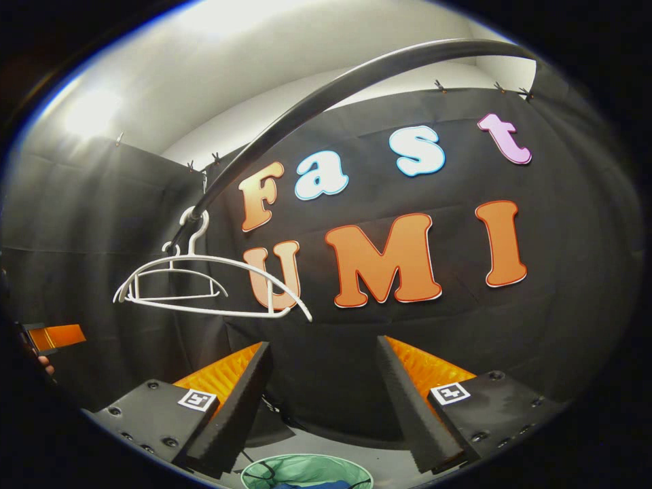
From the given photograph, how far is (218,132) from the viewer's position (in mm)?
1590

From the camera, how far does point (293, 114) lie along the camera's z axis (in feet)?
0.509

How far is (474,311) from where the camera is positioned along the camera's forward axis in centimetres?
55.4

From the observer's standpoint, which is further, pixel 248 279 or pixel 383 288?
pixel 248 279

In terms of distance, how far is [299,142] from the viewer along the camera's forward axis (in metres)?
0.981

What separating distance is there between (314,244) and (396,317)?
0.435 m

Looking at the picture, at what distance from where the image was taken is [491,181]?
578 mm

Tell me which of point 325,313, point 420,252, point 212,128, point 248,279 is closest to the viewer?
point 420,252

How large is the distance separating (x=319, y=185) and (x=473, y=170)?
622 millimetres

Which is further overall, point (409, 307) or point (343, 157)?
point (343, 157)

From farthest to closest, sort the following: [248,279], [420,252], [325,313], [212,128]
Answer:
1. [212,128]
2. [248,279]
3. [325,313]
4. [420,252]

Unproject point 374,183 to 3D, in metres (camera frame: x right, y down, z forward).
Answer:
(0.182, -0.261, 0.769)

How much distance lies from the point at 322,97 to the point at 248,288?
0.996 m

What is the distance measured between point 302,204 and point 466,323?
815 millimetres

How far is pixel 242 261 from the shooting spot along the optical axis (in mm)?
1007

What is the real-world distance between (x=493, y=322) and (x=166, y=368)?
1.329 m

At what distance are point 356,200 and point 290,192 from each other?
318 mm

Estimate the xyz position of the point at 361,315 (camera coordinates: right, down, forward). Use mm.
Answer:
(127, 283, 722)

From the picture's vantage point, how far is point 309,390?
2.705 ft

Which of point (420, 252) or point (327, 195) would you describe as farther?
point (327, 195)

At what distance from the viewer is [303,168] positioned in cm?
92.9

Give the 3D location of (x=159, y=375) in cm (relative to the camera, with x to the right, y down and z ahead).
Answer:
(-75.8, 68.2, 58.6)

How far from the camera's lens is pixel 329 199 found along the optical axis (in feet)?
2.772
